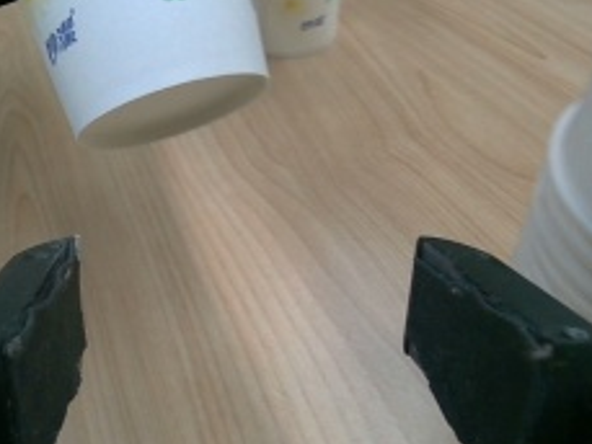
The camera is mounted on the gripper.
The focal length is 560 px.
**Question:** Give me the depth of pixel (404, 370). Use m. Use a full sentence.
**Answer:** Pixel (404, 370) has a depth from the camera of 0.204 m.

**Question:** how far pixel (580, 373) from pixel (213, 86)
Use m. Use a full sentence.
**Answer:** Taking depth into account, pixel (580, 373) and pixel (213, 86) are 0.092 m apart.

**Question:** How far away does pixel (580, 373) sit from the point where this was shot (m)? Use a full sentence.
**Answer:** The estimated depth of pixel (580, 373) from the camera is 0.072 m.

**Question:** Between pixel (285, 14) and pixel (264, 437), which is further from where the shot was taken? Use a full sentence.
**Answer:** Looking at pixel (264, 437) and pixel (285, 14), the one further back is pixel (285, 14).

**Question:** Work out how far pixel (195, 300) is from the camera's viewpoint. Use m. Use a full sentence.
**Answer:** The photo places pixel (195, 300) at a depth of 0.229 m.

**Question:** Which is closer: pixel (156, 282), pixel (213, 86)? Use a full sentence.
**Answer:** Between pixel (156, 282) and pixel (213, 86), the one closer to the camera is pixel (213, 86).

